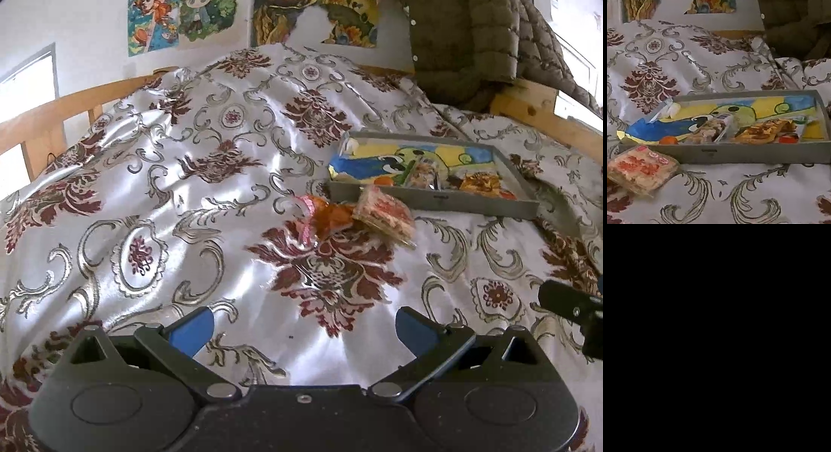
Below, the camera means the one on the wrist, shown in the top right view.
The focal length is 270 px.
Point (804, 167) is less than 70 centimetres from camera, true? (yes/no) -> yes
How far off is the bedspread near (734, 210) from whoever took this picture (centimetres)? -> 29.5 centimetres
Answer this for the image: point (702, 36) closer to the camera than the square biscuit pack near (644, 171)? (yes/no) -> no
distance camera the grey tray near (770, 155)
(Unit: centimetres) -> 37.9 centimetres
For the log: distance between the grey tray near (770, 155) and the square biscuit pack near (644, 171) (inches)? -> 7.1 inches
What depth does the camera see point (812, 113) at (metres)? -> 0.532 metres
